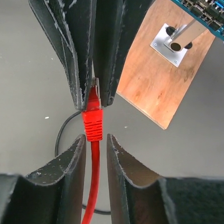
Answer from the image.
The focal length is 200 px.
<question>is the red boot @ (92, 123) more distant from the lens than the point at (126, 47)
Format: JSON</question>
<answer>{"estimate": true}</answer>
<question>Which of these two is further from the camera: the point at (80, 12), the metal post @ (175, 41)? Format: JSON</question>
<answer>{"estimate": "metal post @ (175, 41)"}</answer>
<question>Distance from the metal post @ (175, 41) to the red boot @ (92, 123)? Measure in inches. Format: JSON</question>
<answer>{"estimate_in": 17.1}</answer>
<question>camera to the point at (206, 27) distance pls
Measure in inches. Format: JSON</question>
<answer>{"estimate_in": 10.0}</answer>
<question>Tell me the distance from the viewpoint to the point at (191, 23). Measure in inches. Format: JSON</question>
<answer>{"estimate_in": 16.9}</answer>
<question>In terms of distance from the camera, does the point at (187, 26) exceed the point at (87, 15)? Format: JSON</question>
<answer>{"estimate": true}</answer>
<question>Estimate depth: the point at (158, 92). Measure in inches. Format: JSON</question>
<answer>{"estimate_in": 20.3}</answer>
